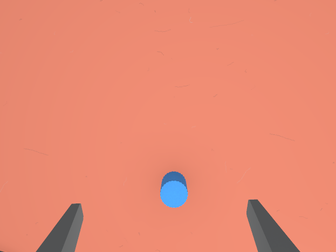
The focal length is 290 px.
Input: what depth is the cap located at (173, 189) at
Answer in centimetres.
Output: 19.5
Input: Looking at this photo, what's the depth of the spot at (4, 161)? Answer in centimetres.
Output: 22.4
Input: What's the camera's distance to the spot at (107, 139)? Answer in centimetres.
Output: 22.1
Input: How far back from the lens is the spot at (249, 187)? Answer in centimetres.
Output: 22.2
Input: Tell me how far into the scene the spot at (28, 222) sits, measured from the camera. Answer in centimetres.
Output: 22.7
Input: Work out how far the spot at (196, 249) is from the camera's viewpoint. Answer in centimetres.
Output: 22.6
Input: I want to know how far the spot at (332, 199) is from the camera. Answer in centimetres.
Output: 22.2
